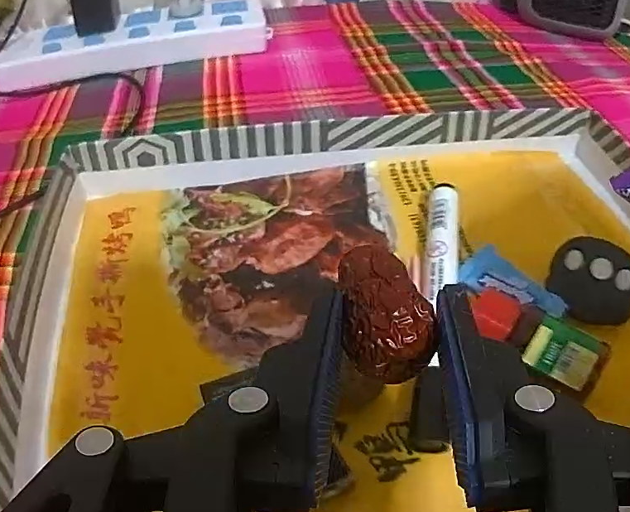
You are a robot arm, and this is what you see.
Question: Who's farther from the camera here, the white marker pen at (442, 233) or the green label at (566, 353)?
Answer: white marker pen

Question: What depth would a depth sensor at the camera report for point (31, 289), in cm? Digits only.
Answer: 20.1

Question: how far away is point (466, 217) from the camera in this shot
(Unit: cm) Digits only.
Answer: 26.1

Question: Which is the far one, point (250, 37) or point (365, 136)?
Answer: point (250, 37)

